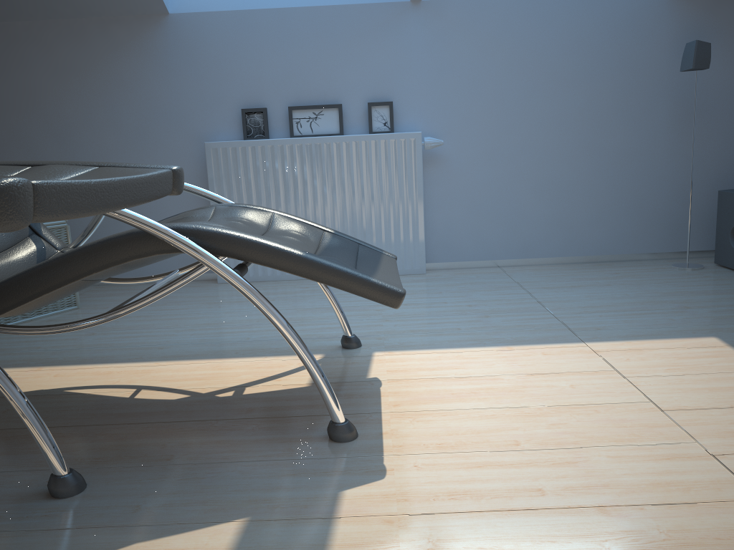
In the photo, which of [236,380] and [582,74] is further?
[582,74]

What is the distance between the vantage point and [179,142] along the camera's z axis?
363 cm

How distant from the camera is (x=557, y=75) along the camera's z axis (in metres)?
3.55

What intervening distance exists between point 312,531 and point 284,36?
296cm

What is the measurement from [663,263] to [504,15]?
1.65 m

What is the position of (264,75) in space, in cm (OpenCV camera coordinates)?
(-57, -112, 356)

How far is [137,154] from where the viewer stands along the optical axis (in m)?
3.64

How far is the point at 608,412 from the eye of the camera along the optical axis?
1663 millimetres

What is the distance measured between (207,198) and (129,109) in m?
1.71

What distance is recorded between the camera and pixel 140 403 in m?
1.89

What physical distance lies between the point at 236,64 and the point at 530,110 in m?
1.67

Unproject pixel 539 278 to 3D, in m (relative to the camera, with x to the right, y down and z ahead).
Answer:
(0.91, 0.02, 3.36)

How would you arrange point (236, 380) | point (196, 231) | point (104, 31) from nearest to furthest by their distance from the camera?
point (196, 231), point (236, 380), point (104, 31)

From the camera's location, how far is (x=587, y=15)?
11.4ft

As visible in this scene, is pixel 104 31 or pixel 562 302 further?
pixel 104 31

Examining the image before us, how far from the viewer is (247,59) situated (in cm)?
354

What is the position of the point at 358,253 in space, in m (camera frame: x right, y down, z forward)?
(-0.03, -0.07, 2.04)

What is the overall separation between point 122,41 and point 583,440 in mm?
3229

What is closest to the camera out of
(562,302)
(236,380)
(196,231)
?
(196,231)

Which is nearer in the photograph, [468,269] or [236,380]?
[236,380]

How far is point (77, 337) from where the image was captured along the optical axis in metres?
2.65

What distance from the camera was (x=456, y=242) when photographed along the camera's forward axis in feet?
12.2

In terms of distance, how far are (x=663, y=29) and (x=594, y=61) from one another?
40cm
